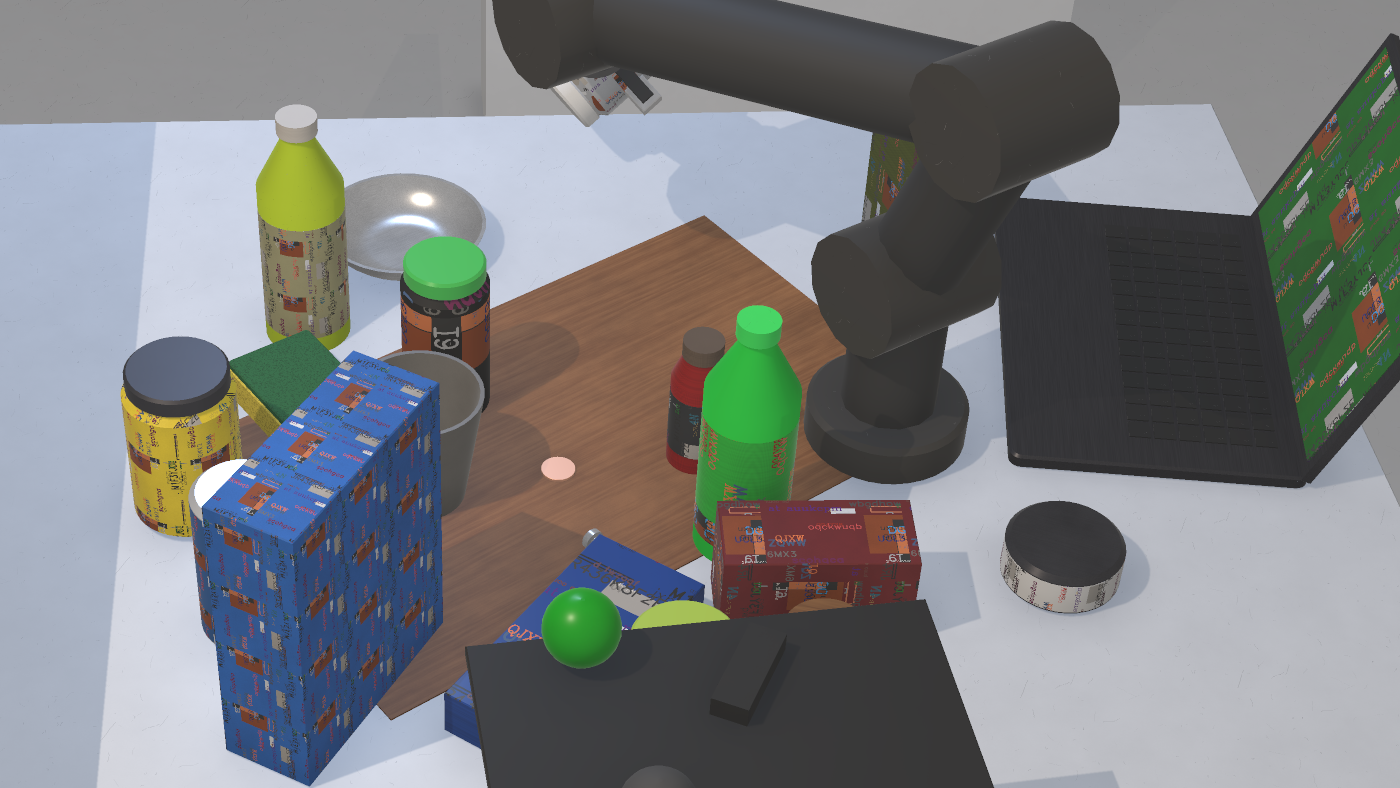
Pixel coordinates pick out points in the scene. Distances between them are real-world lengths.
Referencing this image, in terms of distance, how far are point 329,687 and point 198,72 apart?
2.18 meters

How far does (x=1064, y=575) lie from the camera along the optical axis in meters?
1.70

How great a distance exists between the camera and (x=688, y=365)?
5.754ft

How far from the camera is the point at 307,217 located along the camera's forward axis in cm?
180.2

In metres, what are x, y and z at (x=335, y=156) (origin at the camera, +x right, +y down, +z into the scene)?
(-0.306, -0.199, 2.080)

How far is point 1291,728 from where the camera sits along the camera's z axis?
1654mm

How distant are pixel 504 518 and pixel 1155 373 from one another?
0.52m

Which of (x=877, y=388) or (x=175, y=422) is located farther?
(x=877, y=388)

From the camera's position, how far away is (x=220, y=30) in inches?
143.89

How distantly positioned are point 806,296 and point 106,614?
614 millimetres

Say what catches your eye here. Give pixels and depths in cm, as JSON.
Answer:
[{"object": "box", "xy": [812, 554], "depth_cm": 164.5}, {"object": "can", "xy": [1062, 557], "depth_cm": 171.5}]

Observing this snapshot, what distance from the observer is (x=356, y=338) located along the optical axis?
1903mm

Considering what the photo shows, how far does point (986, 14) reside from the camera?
11.225 ft

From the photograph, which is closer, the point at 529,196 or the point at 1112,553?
the point at 1112,553

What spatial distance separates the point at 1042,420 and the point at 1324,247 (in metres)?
0.27

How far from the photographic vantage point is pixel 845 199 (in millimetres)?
2076

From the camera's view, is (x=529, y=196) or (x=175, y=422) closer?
(x=175, y=422)

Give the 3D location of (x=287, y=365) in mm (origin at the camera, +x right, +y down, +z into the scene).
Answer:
(-303, -21, 1819)
